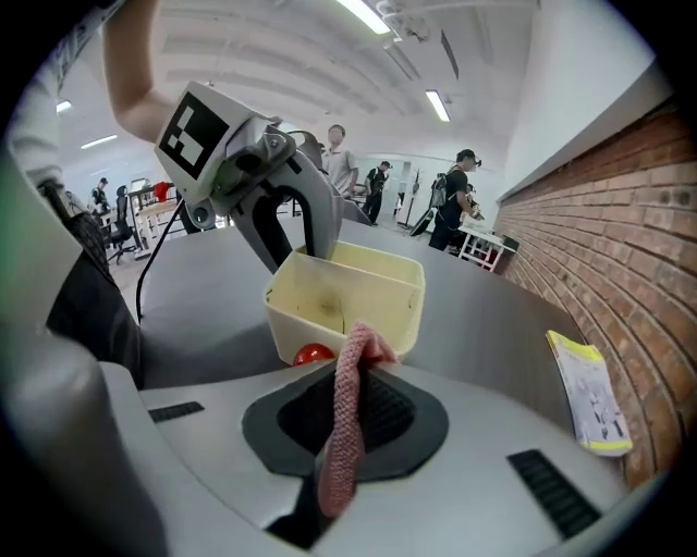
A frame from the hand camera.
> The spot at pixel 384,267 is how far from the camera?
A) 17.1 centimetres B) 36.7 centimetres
A
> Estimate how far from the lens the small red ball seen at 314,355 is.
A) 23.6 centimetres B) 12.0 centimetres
B
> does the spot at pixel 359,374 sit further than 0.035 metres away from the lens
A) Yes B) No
A
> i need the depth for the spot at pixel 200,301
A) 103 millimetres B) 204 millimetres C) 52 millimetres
B
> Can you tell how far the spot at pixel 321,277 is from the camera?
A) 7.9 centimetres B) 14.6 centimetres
B
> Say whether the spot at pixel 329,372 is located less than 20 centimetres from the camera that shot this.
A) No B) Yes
B
